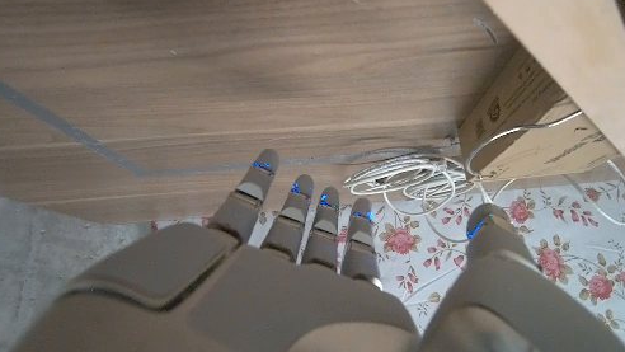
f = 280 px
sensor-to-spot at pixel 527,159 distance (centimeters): 27
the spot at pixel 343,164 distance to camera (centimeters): 42
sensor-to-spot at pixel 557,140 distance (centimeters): 23
